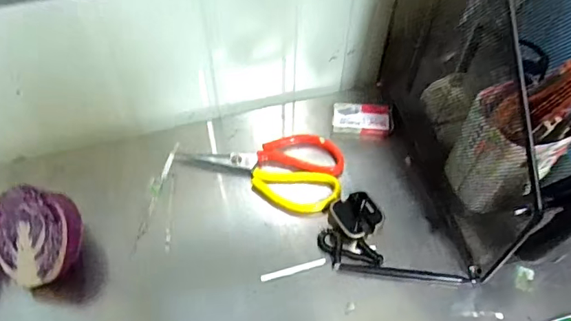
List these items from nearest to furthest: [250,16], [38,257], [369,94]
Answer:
[38,257] < [250,16] < [369,94]

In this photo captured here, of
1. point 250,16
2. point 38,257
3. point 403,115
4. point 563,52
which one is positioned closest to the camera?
point 563,52

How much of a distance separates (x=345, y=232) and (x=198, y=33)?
0.26 metres

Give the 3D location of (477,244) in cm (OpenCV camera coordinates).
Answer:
(19.1, 8.4, 49.5)

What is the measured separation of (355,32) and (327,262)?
26.3 centimetres

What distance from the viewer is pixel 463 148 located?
0.47 meters

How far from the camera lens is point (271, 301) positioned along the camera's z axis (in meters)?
0.49

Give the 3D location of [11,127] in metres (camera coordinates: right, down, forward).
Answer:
(-0.305, -0.036, 0.554)

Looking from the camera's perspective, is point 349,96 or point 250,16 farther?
point 349,96

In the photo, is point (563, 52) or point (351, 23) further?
point (351, 23)

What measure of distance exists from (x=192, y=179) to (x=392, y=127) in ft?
0.79

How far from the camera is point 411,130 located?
22.48 inches

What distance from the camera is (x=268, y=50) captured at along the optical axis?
56.8cm

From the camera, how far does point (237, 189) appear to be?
555 millimetres

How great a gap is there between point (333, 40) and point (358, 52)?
0.135 feet

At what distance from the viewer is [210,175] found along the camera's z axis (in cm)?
56.7

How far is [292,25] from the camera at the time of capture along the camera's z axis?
549 millimetres

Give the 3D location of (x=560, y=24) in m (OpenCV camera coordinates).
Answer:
(0.226, -0.112, 0.409)

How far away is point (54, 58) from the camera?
1.673ft

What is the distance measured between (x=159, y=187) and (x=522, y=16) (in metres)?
0.40

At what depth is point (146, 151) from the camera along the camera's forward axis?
58.5cm

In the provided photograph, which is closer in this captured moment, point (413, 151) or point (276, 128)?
point (413, 151)

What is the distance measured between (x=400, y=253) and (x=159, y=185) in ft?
0.90
